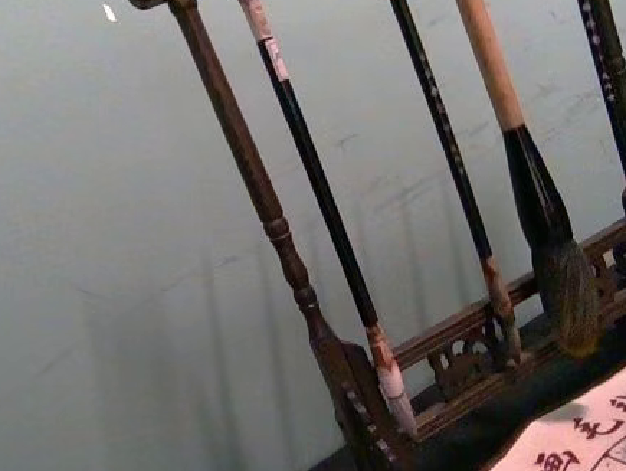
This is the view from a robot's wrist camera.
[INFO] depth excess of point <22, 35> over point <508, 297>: 4.7 cm
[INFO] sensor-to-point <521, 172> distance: 26.0 cm
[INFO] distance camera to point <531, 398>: 29.8 cm
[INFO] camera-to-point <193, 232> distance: 38.0 cm
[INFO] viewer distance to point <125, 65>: 35.1 cm
